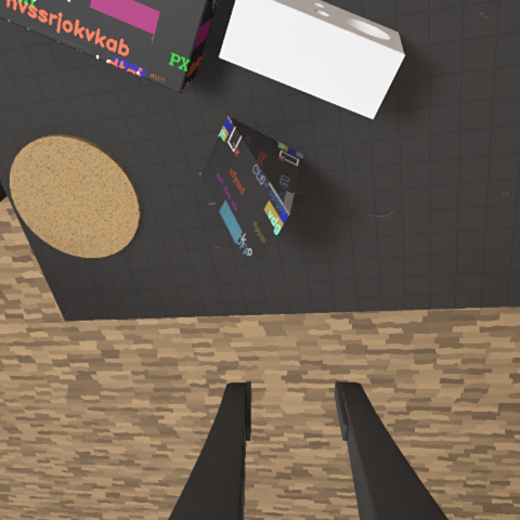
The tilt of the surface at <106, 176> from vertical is 90 degrees.
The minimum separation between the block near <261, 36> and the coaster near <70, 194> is 12 cm.
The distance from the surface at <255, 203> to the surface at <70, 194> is 16 cm.
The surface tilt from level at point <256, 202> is 56 degrees.
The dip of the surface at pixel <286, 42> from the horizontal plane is 0 degrees.
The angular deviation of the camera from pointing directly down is 35 degrees.
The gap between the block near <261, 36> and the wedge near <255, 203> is 5 cm.
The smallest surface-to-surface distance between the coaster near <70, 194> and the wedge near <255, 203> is 5 cm.
